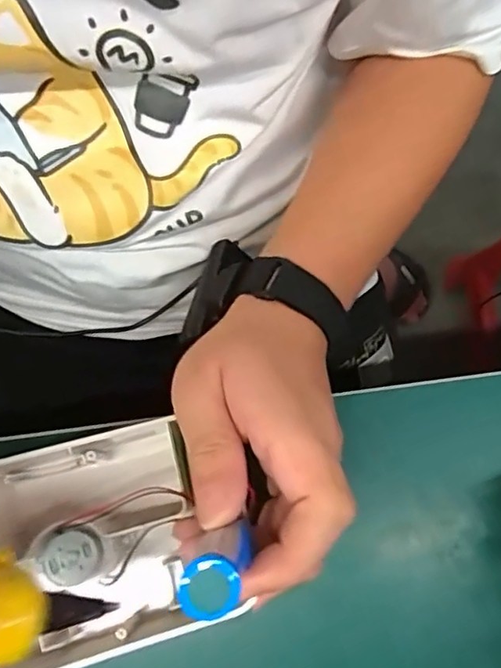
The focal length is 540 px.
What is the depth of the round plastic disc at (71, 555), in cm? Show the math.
Endpoints: (39, 556), (103, 555)
True span ≈ 3.0 cm
Span in pixels = √((103 − 39)² + (556 − 555)²) = 64 px
Distance = focal length × true span ÷ span in pixels = 540 × 3.0 ÷ 64 = 25.3 cm
